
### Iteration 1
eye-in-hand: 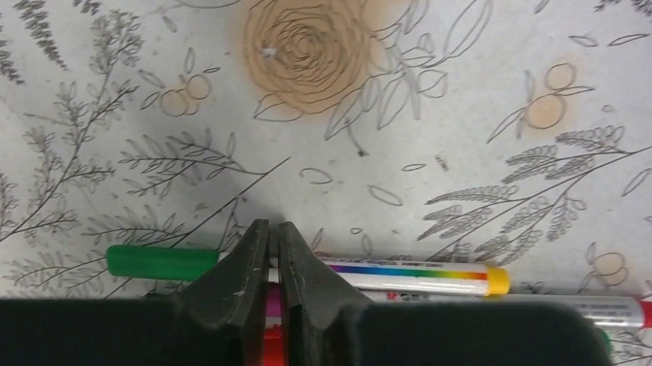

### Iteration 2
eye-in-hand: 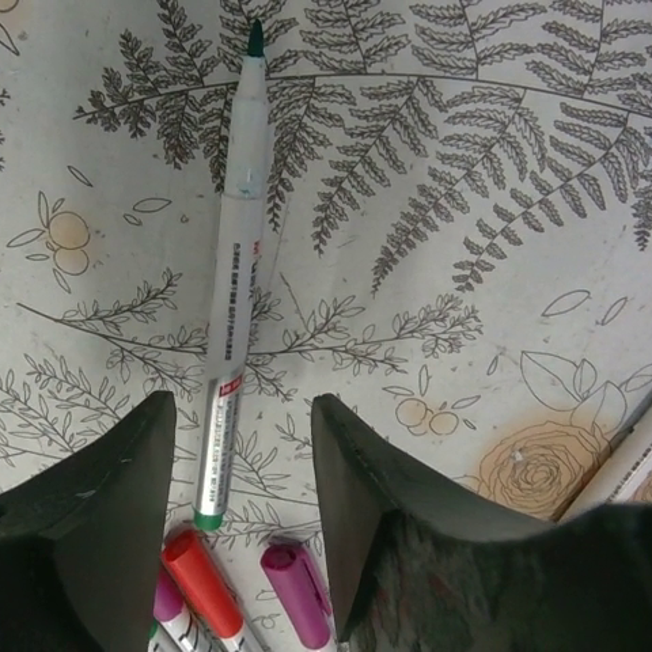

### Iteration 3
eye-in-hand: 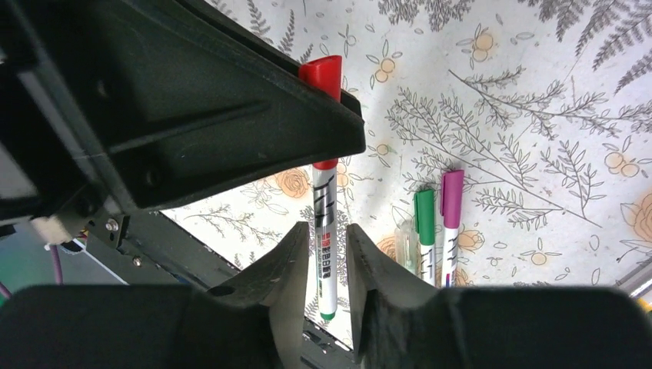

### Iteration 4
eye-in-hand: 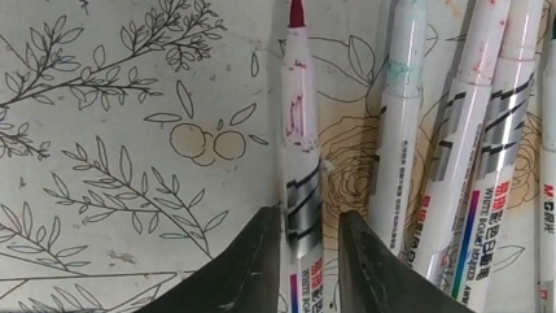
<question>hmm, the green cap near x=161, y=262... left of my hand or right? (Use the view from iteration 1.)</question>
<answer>Easy: left.</answer>
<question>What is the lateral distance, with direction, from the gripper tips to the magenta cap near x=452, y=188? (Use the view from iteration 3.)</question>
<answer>It comes to 8.4 centimetres to the right.</answer>
